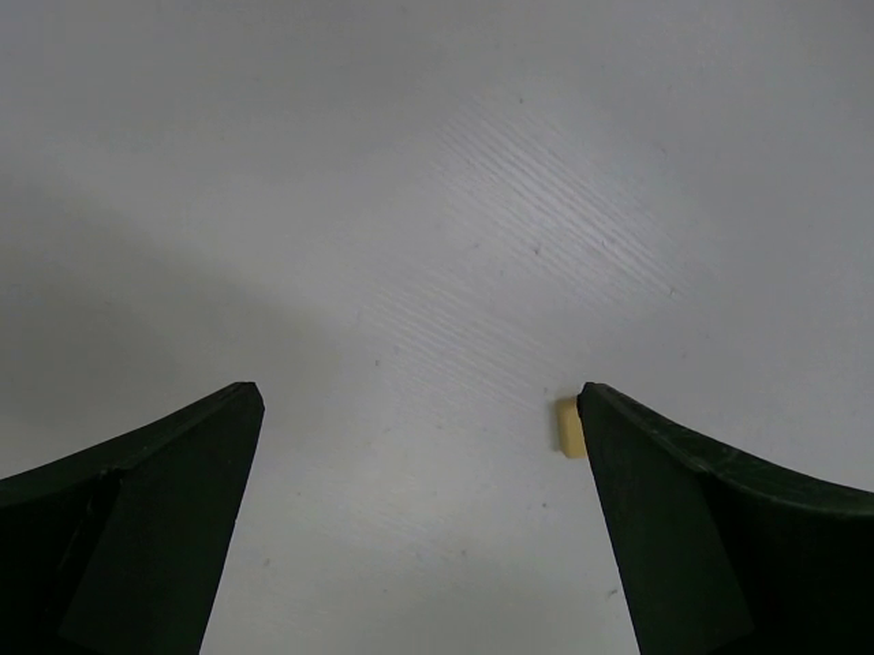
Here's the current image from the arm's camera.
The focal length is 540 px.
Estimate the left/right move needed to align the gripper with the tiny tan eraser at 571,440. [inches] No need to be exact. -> That's 3in to the right.
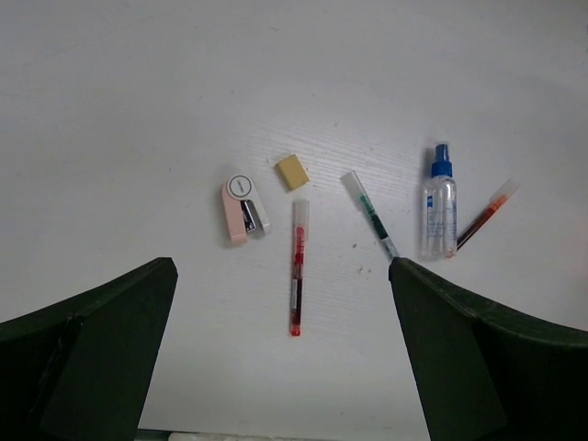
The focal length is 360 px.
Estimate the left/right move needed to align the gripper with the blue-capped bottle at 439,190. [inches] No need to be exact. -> That's 7in to the right.
